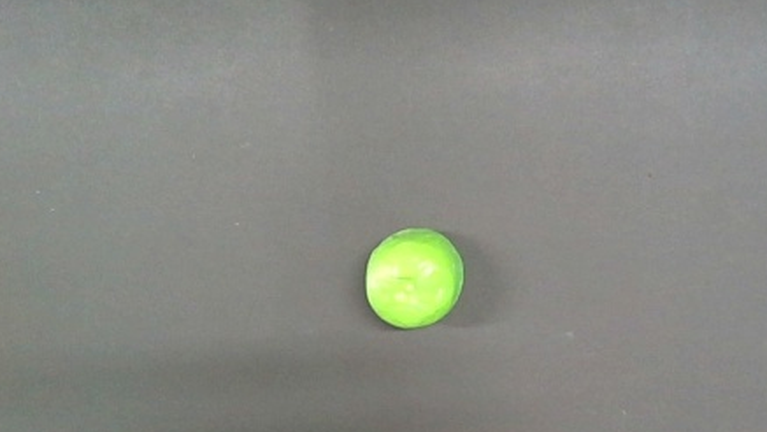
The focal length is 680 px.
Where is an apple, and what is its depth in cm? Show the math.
Pixel: (416, 280)
Opposite edges: (415, 229), (415, 329)
Apparent size = 329 − 229 = 100 px
Actual size ≈ 7.6 cm
Depth = focal length × actual size ÷ apparent size = 680 × 7.6 ÷ 100 = 51.7 cm
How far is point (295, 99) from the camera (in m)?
0.535
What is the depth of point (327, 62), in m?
0.529
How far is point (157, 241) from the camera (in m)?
0.564
